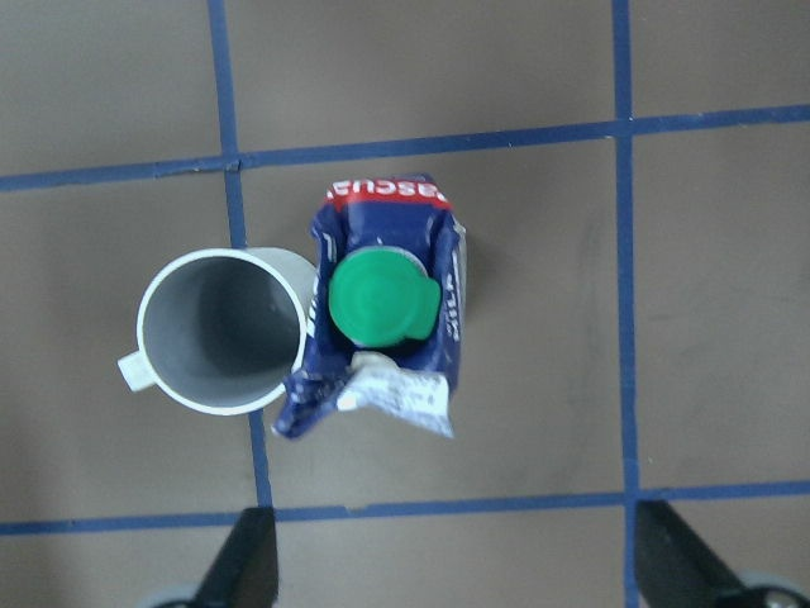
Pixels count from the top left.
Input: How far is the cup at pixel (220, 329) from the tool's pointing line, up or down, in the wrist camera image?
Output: 0.7 in up
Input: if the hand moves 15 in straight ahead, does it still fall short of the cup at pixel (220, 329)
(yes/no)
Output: no
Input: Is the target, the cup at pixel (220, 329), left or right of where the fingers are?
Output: left
